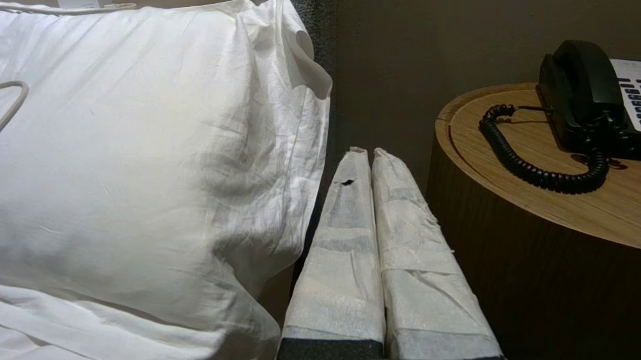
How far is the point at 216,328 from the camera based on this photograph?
289 millimetres

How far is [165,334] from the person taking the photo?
11.17 inches

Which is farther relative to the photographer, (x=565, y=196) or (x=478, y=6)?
(x=478, y=6)

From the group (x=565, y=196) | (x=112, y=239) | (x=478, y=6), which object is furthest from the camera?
(x=478, y=6)

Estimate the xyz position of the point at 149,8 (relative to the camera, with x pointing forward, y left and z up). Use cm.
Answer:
(50.7, 20.4, 20.6)

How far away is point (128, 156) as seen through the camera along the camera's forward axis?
319mm

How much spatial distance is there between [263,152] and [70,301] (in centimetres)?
20.4

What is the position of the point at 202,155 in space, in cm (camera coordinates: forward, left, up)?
(33.2, 9.2, 1.9)

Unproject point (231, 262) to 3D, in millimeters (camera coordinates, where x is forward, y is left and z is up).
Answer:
(316, 67, -63)

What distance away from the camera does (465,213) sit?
0.429 meters

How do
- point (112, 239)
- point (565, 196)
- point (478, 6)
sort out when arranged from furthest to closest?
point (478, 6) > point (565, 196) > point (112, 239)

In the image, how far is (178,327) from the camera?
28.7 cm

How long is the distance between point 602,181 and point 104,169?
44.7 cm

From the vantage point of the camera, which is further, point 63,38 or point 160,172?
point 63,38

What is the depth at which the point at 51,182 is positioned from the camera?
30.6 centimetres

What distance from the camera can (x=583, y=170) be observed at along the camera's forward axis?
428 millimetres

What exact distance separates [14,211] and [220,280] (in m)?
0.153

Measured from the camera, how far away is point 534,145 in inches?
18.66

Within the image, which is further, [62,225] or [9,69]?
[9,69]

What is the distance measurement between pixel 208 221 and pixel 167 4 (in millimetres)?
382

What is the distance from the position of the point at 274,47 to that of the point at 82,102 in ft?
0.683

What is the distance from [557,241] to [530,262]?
0.037m

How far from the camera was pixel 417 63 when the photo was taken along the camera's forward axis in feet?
2.419
